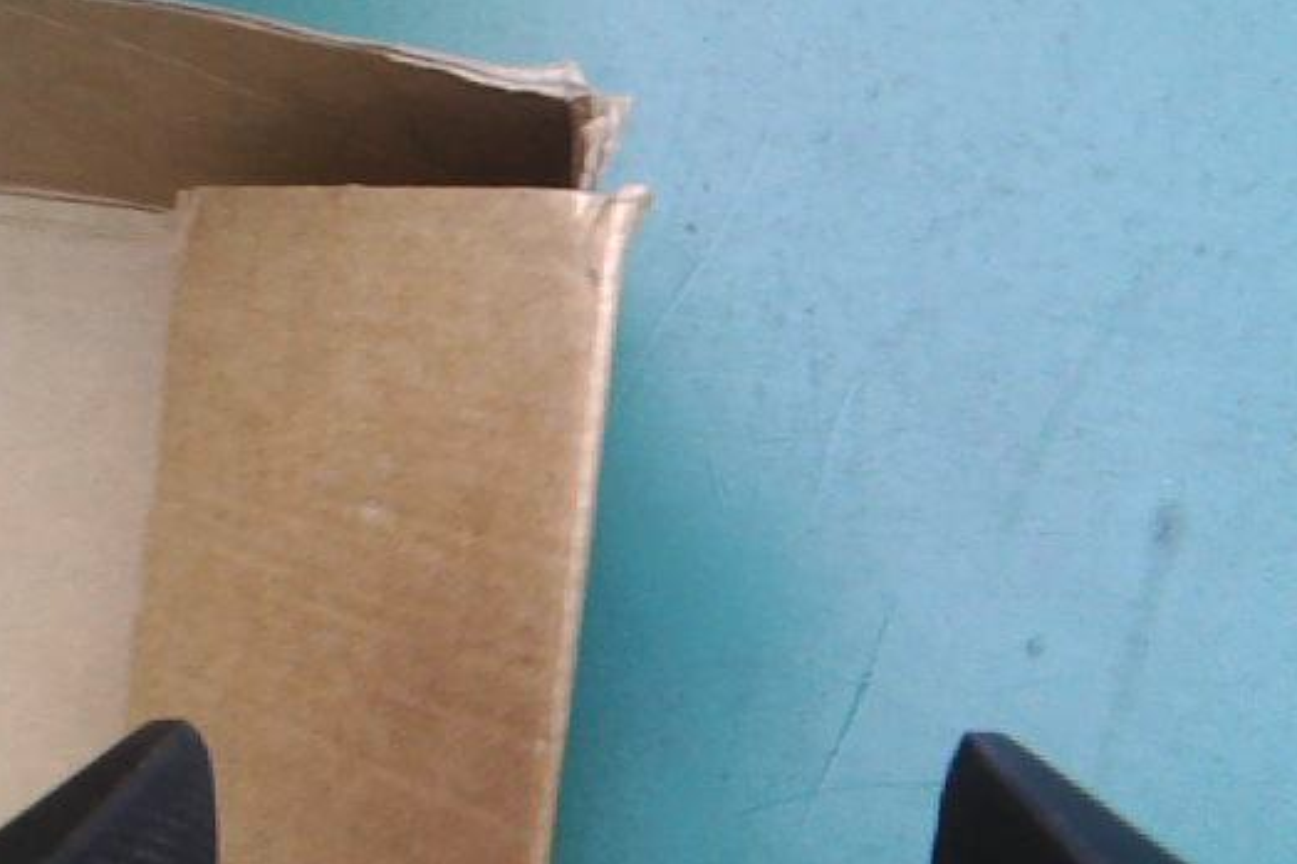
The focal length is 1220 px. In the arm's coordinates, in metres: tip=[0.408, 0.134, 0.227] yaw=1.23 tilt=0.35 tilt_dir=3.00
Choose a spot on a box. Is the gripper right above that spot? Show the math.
Box: at (100, 469)
Spot straight below the gripper: (612, 628)
Offset right in the image ≈ -0.112 m
Offset up in the image ≈ 0.032 m
Image right, in the arm's axes = (cos(yaw), sin(yaw)) = (cos(1.23), sin(1.23)) = (0.334, 0.942)
Image up, in the arm's axes = (-sin(yaw), cos(yaw)) = (-0.942, 0.334)
Move = offset right × image right + offset up × image up = -0.112 × (0.334, 0.942) + 0.032 × (-0.942, 0.334) = (-0.068, -0.095) m
Goal = tip + move = (0.408, 0.134) + (-0.068, -0.095) = (0.340, 0.039) m
Distance to move = √((-0.068)² + (-0.095)²) = 0.117 m
Lined up (within 0.02 m)? 0.117 ≥ 0.02, so no
